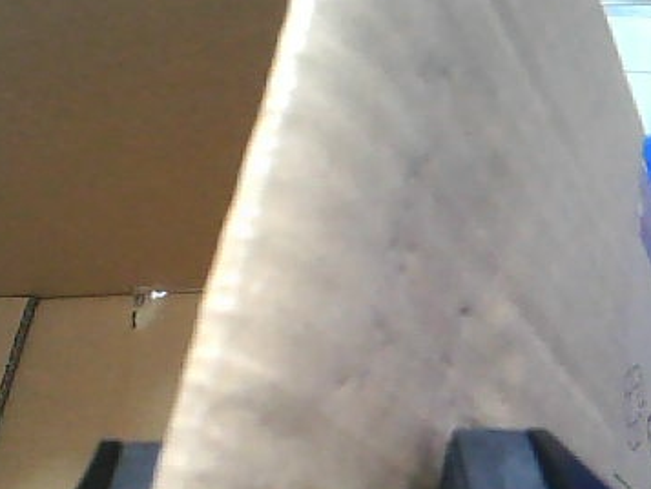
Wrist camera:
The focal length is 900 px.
Operator: how far apart pixel x=22, y=172 and pixel x=276, y=119
[a] 10.1 inches
[b] 5.0 inches
[c] 1.2 inches
[d] 2.5 inches
Robot: a
Operator: what's the real distance pixel x=130, y=301 to pixel x=216, y=292
[a] 29.1 inches
[b] 19.3 inches
[c] 12.8 inches
[d] 8.5 inches
Robot: c
Operator: How much distance lies between pixel x=504, y=148 and pixel x=101, y=256, point to point?
[a] 48.0 inches
[b] 10.3 inches
[c] 28.7 inches
[d] 17.2 inches
Robot: b
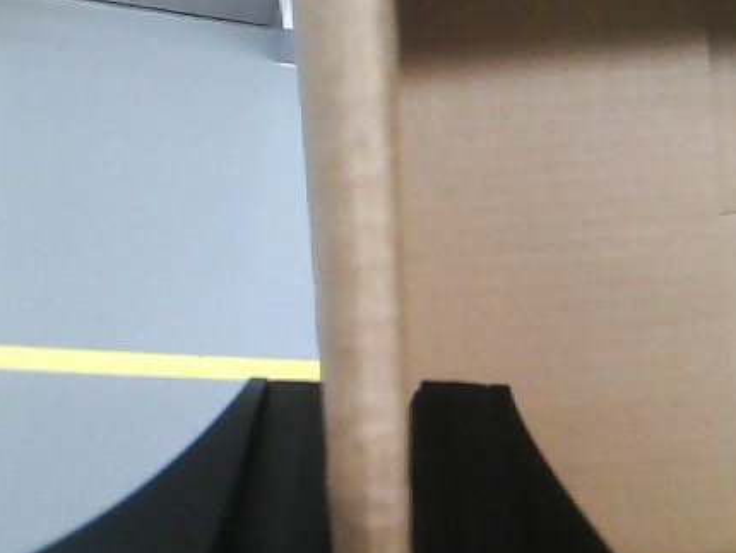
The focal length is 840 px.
Operator: how far apart pixel x=411, y=374 and pixel x=370, y=367
[a] 4.6 inches
[b] 8.2 inches
[c] 1.4 inches
[d] 2.6 inches
Robot: b
Operator: what's the real distance pixel x=478, y=507 to pixel x=339, y=245
[a] 1.2 inches
[b] 0.6 inches
Robot: a
Operator: How much distance lies between pixel x=324, y=370 and pixel x=435, y=170, point to point?
[a] 8.2 inches
[b] 12.0 inches
Robot: a
